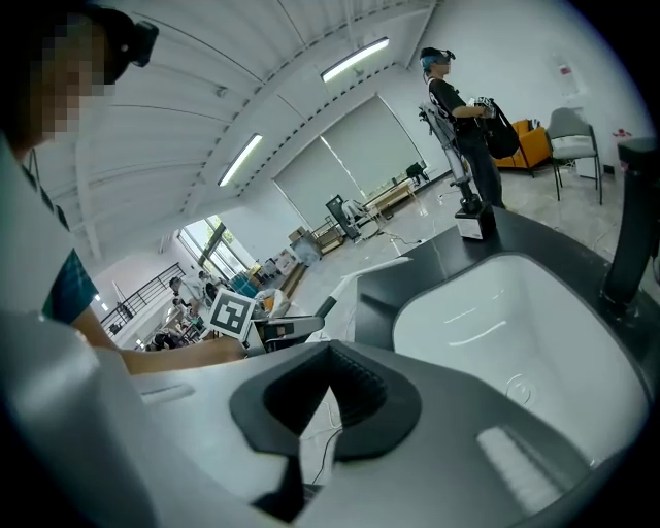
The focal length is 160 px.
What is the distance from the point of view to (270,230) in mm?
4905

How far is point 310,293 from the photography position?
2.99m

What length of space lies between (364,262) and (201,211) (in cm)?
391.3

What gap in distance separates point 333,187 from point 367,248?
2.23m

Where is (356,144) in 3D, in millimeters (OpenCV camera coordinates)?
(694, -3079, 3479)

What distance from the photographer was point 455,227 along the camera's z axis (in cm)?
38.2

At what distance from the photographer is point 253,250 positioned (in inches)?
210.62

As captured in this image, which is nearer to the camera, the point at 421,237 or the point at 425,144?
the point at 421,237

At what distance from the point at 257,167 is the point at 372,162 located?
10.235 ft

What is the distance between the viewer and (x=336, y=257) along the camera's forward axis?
12.094 feet

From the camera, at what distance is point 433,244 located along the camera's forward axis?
0.40 meters

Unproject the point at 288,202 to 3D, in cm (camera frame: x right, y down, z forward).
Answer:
(-123.6, -180.1, 441.1)

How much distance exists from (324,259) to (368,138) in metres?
3.43

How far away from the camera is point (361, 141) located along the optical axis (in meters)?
3.42

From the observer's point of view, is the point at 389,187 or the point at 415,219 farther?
the point at 389,187

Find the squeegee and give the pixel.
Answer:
(326, 305)

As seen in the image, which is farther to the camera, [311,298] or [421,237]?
[311,298]

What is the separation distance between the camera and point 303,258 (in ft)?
14.73
